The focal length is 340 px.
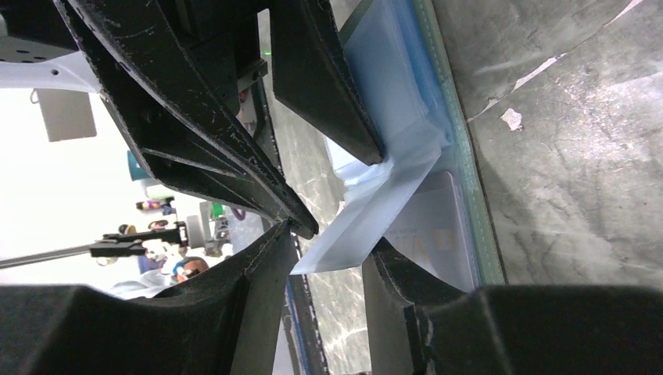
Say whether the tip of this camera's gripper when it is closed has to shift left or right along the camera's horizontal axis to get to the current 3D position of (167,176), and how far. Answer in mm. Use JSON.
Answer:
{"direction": "left", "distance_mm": 73}

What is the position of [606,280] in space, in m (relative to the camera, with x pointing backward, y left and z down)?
(-0.092, -0.073, 0.026)

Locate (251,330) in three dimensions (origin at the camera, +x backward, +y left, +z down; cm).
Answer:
(-7.8, 2.0, 3.3)

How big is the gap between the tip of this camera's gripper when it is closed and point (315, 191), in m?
0.131

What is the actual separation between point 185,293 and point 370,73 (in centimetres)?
13.2

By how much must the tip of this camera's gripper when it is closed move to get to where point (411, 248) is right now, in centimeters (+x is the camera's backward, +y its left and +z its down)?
(-2.0, -4.3, 1.2)

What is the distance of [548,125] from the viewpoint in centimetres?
10.1

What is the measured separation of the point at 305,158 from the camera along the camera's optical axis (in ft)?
0.950

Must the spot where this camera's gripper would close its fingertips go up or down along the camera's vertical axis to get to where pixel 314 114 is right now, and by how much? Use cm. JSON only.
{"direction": "up", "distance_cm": 5.7}

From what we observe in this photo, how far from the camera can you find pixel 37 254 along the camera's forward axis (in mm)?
2355

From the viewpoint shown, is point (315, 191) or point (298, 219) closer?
point (298, 219)

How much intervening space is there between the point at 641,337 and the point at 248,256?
88 mm

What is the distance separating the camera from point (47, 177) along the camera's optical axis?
2.411 metres

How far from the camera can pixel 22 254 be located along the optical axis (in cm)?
232.9

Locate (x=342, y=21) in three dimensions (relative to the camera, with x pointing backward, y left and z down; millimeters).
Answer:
(-201, -3, -98)

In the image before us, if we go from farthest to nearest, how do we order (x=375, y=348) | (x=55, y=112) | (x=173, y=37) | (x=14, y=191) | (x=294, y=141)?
(x=14, y=191)
(x=55, y=112)
(x=294, y=141)
(x=173, y=37)
(x=375, y=348)

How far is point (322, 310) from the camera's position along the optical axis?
0.983ft

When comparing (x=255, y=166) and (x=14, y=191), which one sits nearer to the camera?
(x=255, y=166)

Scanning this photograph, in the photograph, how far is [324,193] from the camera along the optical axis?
26.3cm

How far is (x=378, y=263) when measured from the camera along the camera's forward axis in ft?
0.310

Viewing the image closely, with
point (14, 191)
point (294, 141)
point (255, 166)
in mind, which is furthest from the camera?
point (14, 191)

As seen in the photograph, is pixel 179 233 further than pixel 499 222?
Yes

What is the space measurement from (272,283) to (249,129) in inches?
13.24

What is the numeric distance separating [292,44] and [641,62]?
5.07 inches

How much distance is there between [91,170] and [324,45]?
2990mm

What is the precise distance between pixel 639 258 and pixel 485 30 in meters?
0.082

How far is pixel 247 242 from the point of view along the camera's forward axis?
60.0cm
